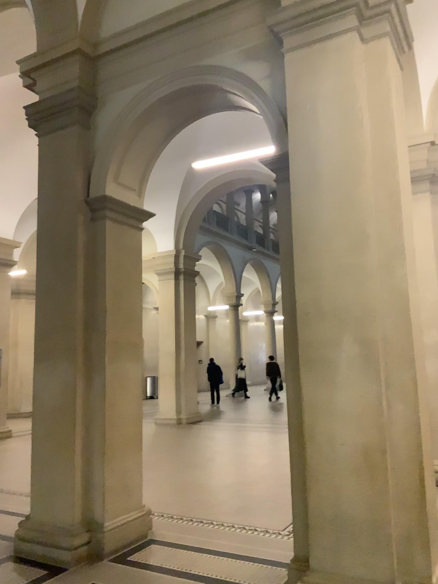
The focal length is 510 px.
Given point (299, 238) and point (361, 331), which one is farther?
point (299, 238)

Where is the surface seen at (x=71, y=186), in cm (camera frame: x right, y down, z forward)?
(-141, -101, 483)

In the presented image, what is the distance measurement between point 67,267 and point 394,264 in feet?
9.66

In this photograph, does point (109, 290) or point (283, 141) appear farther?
point (109, 290)

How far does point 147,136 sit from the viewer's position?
194 inches

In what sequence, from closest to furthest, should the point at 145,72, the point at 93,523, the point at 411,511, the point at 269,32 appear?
1. the point at 411,511
2. the point at 269,32
3. the point at 93,523
4. the point at 145,72

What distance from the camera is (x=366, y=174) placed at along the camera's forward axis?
11.5 ft

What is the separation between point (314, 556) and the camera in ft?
11.0

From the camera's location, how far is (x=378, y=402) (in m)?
3.22

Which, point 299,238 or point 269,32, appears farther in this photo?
point 269,32

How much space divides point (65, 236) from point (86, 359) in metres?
1.20

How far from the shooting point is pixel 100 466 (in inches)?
178

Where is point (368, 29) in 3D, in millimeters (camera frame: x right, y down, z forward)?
(1068, -1868, 3589)

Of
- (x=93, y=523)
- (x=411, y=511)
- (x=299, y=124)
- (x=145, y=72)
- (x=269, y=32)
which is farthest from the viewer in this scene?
(x=145, y=72)

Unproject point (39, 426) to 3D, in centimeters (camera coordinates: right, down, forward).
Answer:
(-166, 124, 468)

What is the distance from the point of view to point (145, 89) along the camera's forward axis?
4597 mm

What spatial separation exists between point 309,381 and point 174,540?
6.87ft

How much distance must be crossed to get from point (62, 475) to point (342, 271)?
3003mm

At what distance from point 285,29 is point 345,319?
221cm

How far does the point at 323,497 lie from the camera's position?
3343mm

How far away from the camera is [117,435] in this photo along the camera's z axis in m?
4.64

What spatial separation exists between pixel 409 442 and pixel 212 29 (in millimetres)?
3651

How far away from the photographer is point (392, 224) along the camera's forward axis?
3.50 metres
